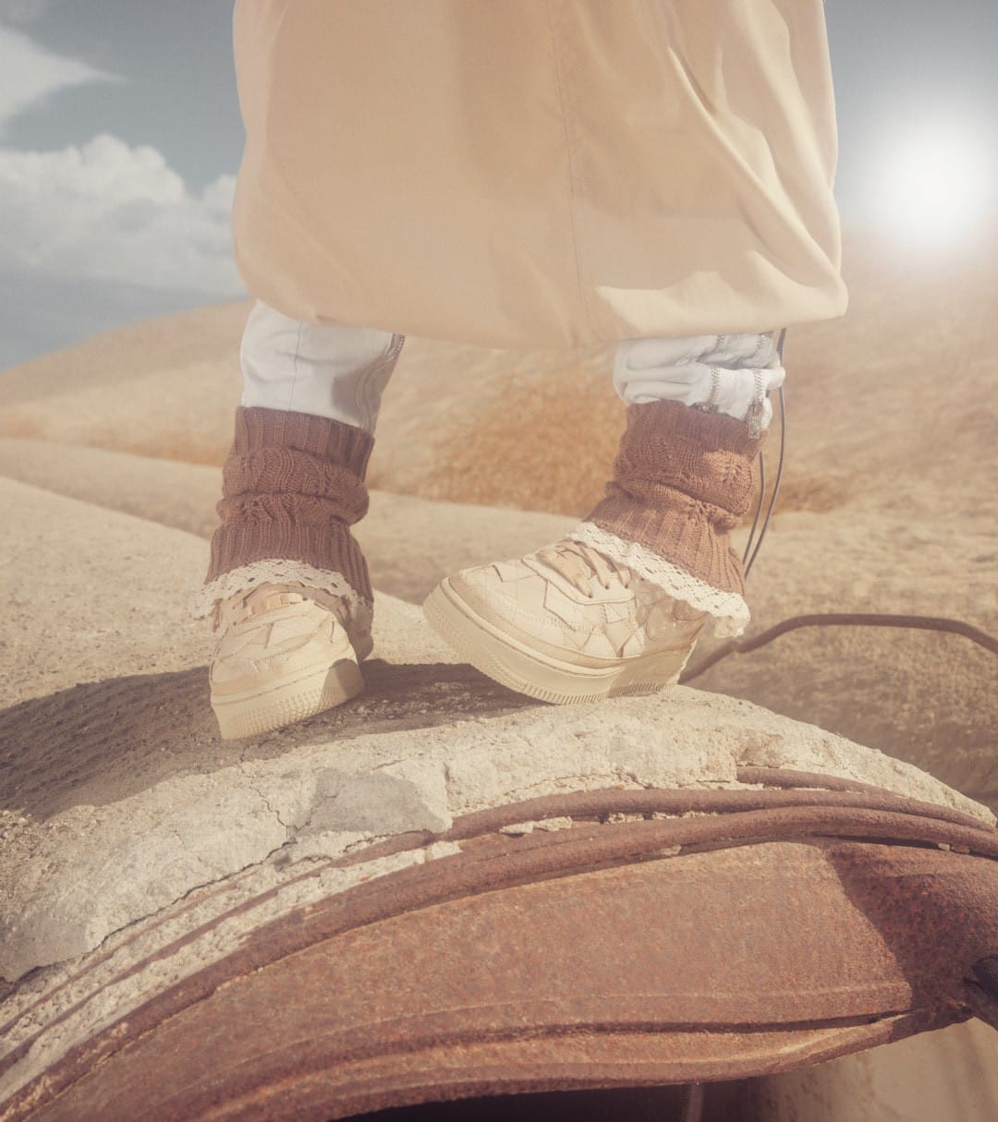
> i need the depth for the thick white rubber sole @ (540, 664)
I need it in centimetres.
131.4 centimetres.
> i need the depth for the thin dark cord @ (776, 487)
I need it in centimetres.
154.5 centimetres.
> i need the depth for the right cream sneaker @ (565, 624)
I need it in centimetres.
132.0 centimetres.
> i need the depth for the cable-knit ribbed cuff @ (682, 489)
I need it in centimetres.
135.8 centimetres.
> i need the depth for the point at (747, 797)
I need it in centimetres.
112.7 centimetres.
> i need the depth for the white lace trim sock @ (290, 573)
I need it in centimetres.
138.5 centimetres.
